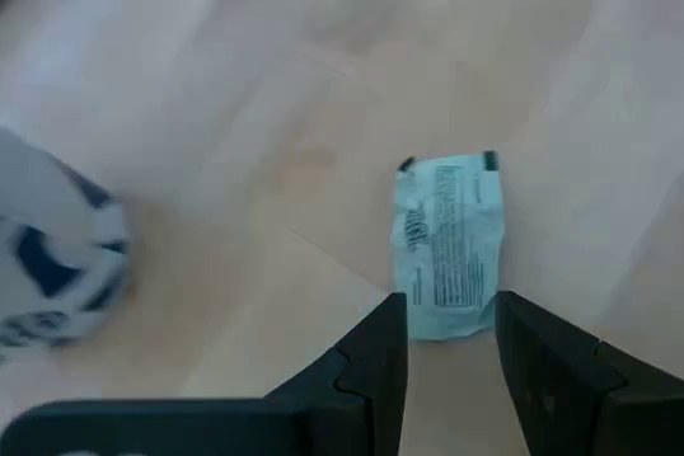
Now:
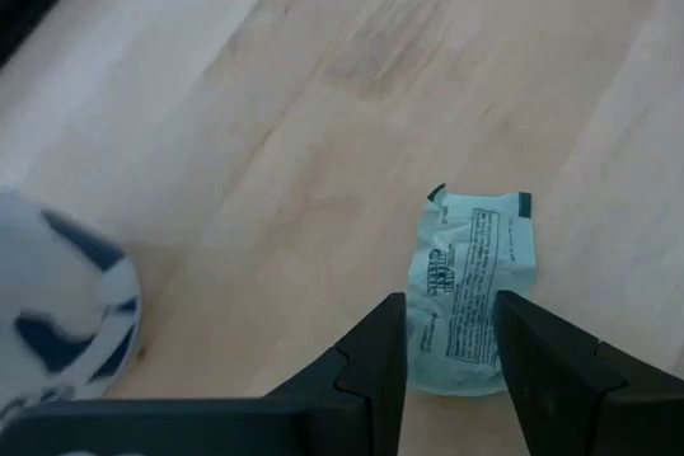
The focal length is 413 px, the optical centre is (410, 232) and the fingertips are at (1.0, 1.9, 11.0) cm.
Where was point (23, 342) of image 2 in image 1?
[20, 262]
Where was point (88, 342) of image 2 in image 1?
[81, 271]
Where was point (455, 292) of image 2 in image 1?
[432, 243]
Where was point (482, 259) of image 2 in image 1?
[449, 207]
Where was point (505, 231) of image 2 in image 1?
[467, 182]
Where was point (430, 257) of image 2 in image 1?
[406, 218]
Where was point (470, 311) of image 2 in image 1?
[449, 258]
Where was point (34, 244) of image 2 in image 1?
[35, 174]
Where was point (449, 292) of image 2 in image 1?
[426, 244]
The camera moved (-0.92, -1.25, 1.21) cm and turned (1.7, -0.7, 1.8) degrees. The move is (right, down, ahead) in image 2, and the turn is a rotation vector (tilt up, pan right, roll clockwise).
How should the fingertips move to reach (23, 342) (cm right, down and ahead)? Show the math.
Same point in image 1: (20, 262)
Lens distortion: small
Corrected for the turn = (20, 262) rotated by (-1.7, 0.7, -1.8) degrees = (30, 286)
Disparity in y = 286 − 342 = -56 px
Pixels from centre = 286 − 232 = 54 px
Depth = (focal length × move down − pixels from centre × move ahead) ÷ disparity = (413 × (-1.25) − 54 × 1.21) ÷ (-56) = (-516.25 − 65.34) ÷ (-56) = -581.59 ÷ (-56) = 10.4 cm
Right of the camera ≈ -9.9 cm
Down from the camera ≈ 2.8 cm
From the fingertips = (right, down, depth) − fingertips = (-9.9, 2.8, 10.4) − (1.0, 1.9, 11.0) = (-10.9, 0.9, -0.6) cm
Is that point where the fingertips would close? no
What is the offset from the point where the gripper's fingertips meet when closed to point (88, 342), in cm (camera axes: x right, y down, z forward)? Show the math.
Same point in image 1: (81, 271)
Lens distortion: small
Corrected for the turn = (81, 271) rotated by (-1.7, 0.7, -1.8) degrees = (90, 293)
Disparity in y = 293 − 342 = -49 px
Pixels from centre = 293 − 232 = 61 px
Depth = (focal length × move down − pixels from centre × move ahead) ÷ disparity = (413 × (-1.25) − 61 × 1.21) ÷ (-49) = (-516.25 − 73.81) ÷ (-49) = -590.06 ÷ (-49) = 12.0 cm
Right of the camera = (x − centre x) × depth ÷ focal length = (88 − 410) × 12.0 ÷ 413 = -9.4 cm
Down from the camera = (y − centre y) × depth ÷ focal length = (342 − 232) × 12.0 ÷ 413 = 3.2 cm
From the fingertips = (right, down, depth) − fingertips = (-9.4, 3.2, 12.0) − (1.0, 1.9, 11.0) = (-10.4, 1.3, 1.0) cm
Is that point where the fingertips would close? no
